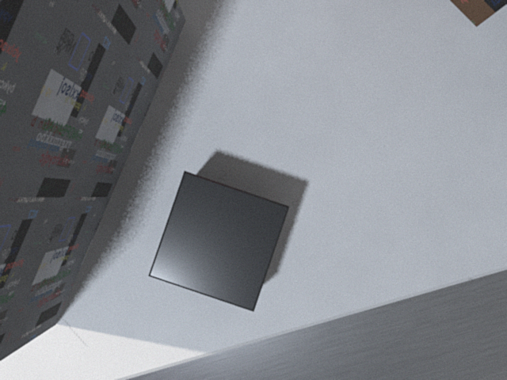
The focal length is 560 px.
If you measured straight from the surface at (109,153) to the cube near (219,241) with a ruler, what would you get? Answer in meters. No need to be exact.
0.06
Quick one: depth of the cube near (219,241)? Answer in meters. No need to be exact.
0.22
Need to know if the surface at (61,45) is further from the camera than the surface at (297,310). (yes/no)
No
